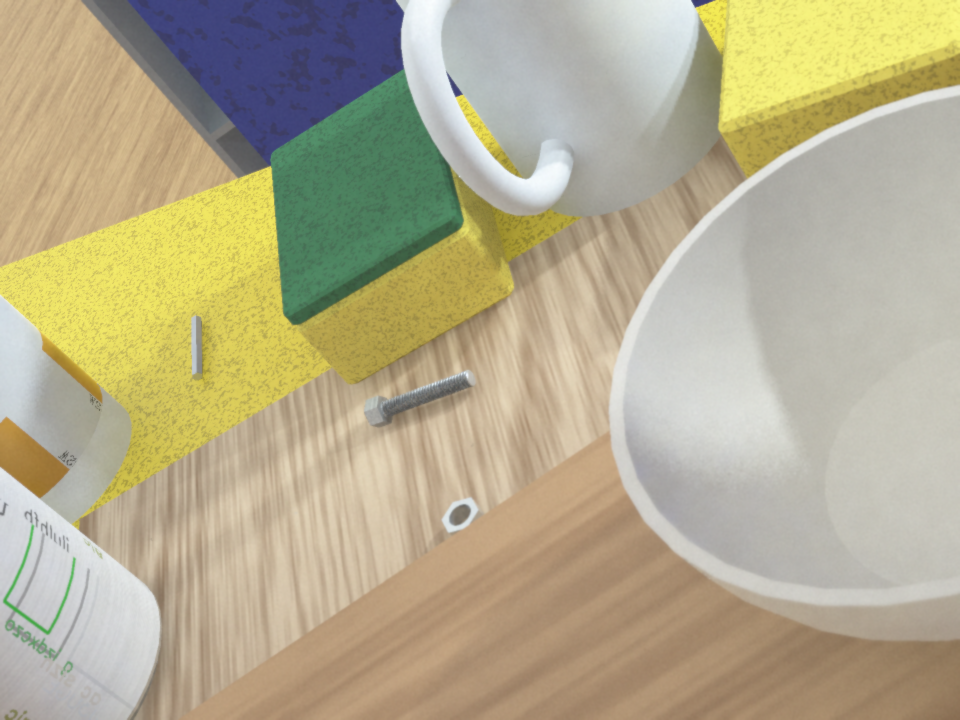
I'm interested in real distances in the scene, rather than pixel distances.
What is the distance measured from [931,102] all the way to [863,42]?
71 millimetres

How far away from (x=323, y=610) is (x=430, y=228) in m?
0.109

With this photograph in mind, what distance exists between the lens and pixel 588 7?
390 millimetres

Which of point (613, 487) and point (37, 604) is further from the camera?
point (37, 604)

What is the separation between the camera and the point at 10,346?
45.9 cm

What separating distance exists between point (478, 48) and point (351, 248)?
0.070 meters

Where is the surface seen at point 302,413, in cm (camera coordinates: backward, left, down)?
(-45.2, 5.4, 1.6)

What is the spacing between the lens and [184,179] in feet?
8.540

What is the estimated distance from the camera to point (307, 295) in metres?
0.425

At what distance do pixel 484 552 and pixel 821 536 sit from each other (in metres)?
0.090

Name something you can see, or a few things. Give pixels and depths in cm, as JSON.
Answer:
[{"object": "bolt", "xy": [387, 408], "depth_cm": 42.2}]

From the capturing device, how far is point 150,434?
1.612ft

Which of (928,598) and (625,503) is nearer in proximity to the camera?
(928,598)

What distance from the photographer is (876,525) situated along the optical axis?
0.965 feet

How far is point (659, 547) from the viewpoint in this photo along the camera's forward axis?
0.326m

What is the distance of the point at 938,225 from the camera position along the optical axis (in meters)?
0.311

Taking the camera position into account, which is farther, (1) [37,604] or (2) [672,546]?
(1) [37,604]

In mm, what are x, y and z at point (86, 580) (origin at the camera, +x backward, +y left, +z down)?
(-393, 105, 59)
